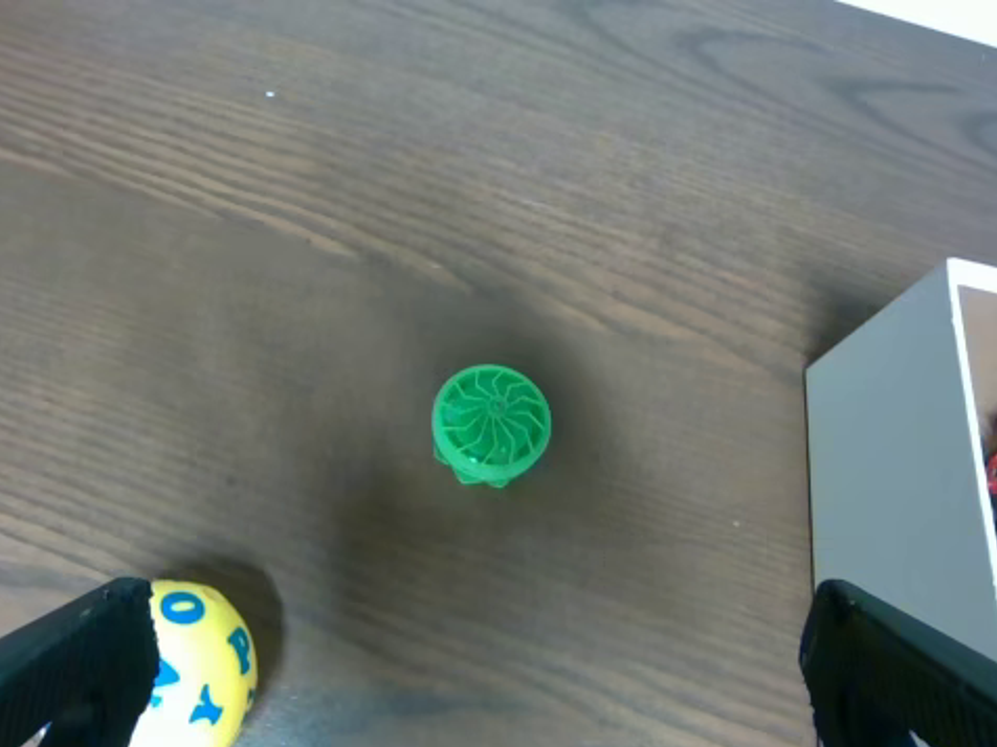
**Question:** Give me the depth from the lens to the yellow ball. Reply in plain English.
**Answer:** The distance from the camera to the yellow ball comes out to 20.5 cm.

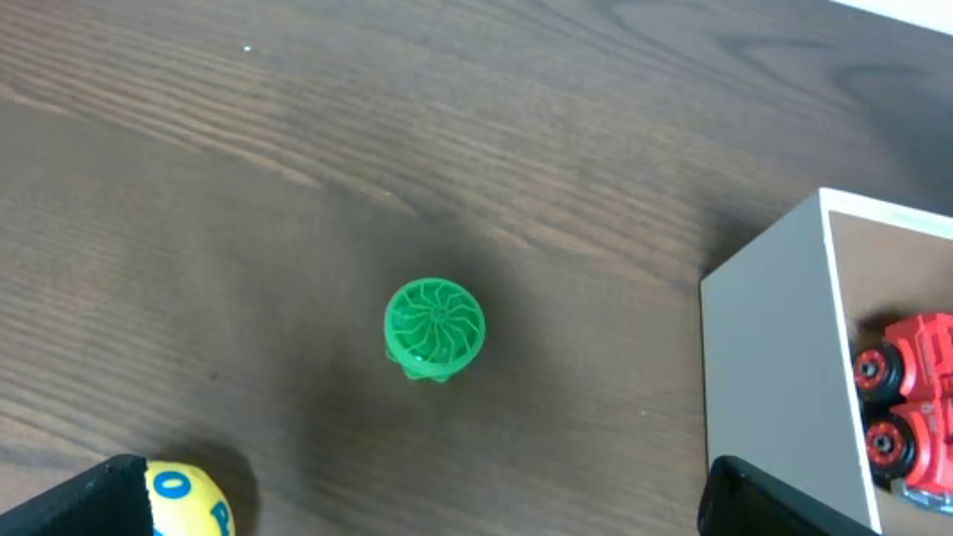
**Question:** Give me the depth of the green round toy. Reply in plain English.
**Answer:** The distance from the camera to the green round toy comes out to 29.5 cm.

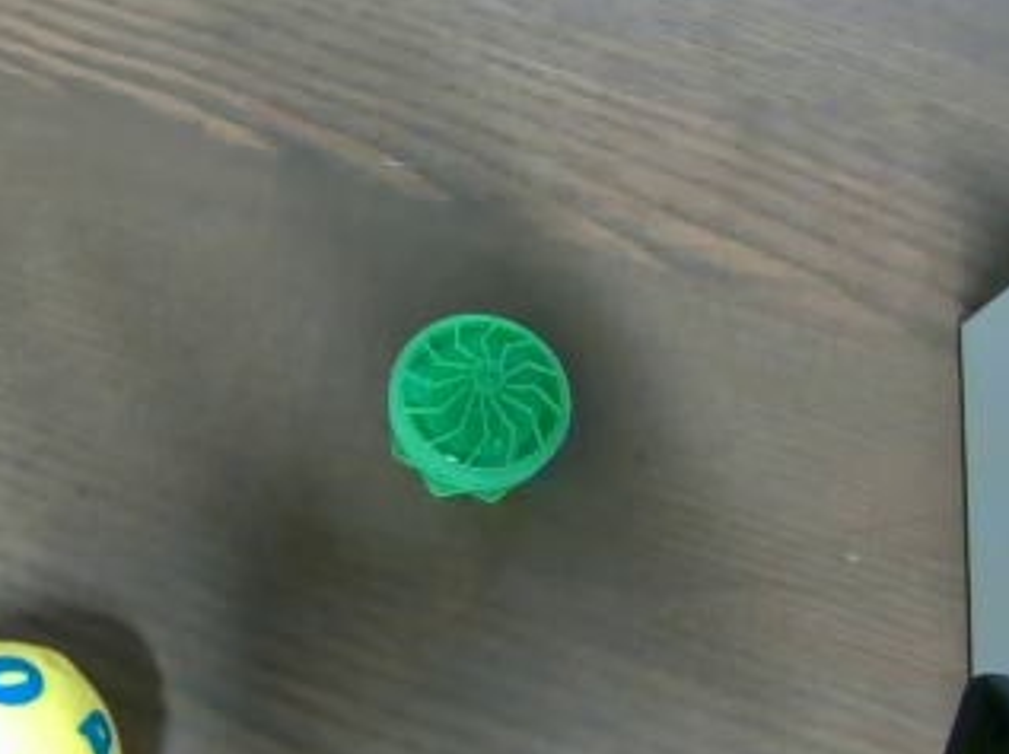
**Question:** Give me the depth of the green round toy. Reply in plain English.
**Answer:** The distance from the camera to the green round toy comes out to 29.2 cm.

